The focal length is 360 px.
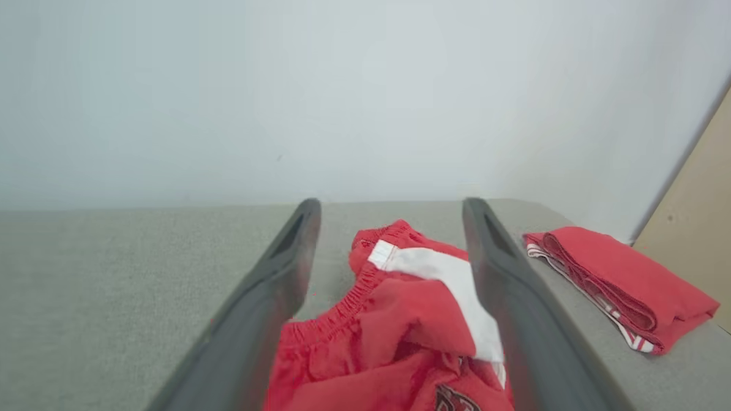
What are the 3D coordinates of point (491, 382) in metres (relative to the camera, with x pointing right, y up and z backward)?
(0.061, -0.085, -0.166)

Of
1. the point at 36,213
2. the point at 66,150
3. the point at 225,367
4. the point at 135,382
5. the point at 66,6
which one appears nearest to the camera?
the point at 225,367

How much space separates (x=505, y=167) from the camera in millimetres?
743

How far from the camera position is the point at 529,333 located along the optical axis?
0.216 feet

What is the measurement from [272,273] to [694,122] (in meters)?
1.335

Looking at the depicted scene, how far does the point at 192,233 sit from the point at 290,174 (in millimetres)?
248

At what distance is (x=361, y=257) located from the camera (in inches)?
10.11

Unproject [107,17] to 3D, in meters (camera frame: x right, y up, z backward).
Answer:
(-0.278, 0.203, -0.382)

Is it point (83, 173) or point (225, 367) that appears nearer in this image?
point (225, 367)

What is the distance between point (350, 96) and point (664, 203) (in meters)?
1.067

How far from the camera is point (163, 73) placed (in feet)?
1.408

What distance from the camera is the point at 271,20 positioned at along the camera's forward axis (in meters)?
0.443

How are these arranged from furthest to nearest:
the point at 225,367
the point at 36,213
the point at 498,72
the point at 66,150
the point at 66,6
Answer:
the point at 498,72
the point at 66,150
the point at 66,6
the point at 36,213
the point at 225,367

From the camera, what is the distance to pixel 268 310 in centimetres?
7.5

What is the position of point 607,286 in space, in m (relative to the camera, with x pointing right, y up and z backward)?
(0.253, -0.085, -0.351)

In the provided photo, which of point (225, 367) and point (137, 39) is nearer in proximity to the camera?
point (225, 367)

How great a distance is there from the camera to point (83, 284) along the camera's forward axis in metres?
0.250

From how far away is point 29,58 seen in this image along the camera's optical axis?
1.229 ft

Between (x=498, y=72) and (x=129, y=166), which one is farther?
(x=498, y=72)

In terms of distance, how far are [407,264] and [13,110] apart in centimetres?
47.0

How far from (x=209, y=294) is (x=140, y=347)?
5.6cm

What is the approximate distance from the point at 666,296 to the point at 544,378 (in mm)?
431

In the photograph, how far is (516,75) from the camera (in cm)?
62.9
